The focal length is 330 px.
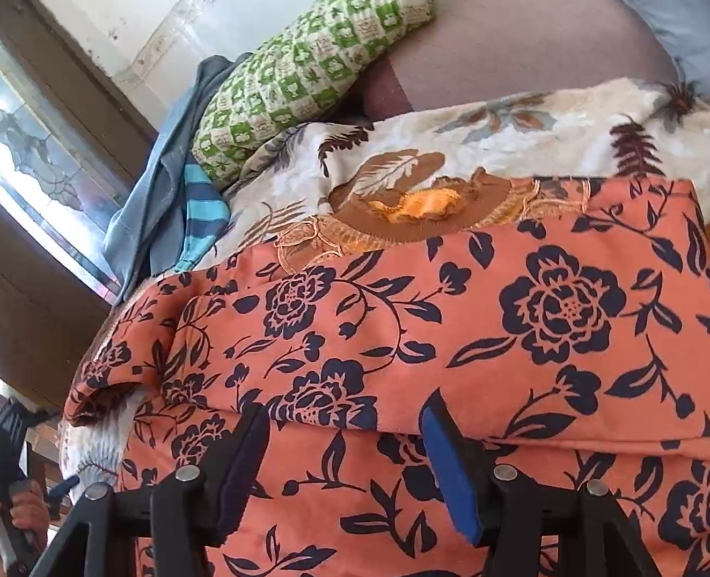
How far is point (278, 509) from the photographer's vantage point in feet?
0.482

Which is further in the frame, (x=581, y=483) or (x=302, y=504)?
(x=302, y=504)

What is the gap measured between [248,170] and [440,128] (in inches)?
13.78

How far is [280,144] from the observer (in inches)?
19.86

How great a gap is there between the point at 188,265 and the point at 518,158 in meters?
0.462

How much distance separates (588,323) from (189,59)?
122.6cm

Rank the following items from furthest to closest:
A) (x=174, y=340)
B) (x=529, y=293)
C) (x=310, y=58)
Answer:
1. (x=310, y=58)
2. (x=174, y=340)
3. (x=529, y=293)

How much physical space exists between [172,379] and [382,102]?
509 millimetres

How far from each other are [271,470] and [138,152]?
4.047ft

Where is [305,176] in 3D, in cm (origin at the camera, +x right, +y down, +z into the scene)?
(-7.1, -16.5, 46.2)

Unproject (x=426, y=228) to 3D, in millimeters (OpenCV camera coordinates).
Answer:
(57, -48, 254)

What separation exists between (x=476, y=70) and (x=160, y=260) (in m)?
0.632

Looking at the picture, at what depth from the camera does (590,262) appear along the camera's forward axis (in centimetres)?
16.0

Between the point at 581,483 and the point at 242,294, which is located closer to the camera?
the point at 581,483

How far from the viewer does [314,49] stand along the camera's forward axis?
395 millimetres

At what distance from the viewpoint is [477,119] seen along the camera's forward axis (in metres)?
0.361

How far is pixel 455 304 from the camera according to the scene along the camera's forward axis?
0.188 metres

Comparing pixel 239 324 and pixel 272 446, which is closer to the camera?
pixel 272 446

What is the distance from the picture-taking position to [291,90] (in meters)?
0.439

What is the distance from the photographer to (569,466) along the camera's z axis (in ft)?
0.364

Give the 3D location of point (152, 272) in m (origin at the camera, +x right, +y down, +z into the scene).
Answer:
(-0.392, -0.039, 0.556)

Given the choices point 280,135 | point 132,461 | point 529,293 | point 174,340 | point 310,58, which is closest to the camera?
point 529,293

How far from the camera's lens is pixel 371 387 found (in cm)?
17.7
